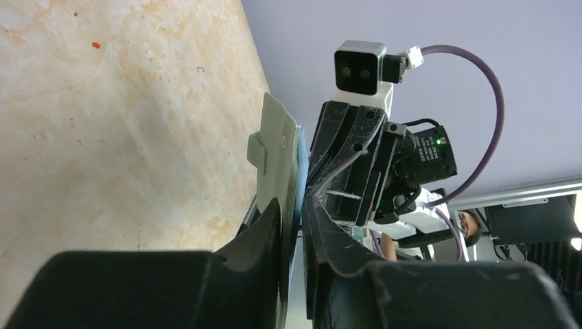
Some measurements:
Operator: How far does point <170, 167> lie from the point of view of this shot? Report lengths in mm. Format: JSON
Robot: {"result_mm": 280}
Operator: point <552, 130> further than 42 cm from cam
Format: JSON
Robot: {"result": true}
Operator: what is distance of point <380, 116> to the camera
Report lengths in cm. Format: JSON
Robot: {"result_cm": 24.9}
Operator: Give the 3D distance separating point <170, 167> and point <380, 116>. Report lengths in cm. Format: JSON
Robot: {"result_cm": 19.7}
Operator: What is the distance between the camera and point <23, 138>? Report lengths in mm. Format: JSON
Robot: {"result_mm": 163}
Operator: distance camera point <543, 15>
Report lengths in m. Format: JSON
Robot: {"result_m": 0.558}
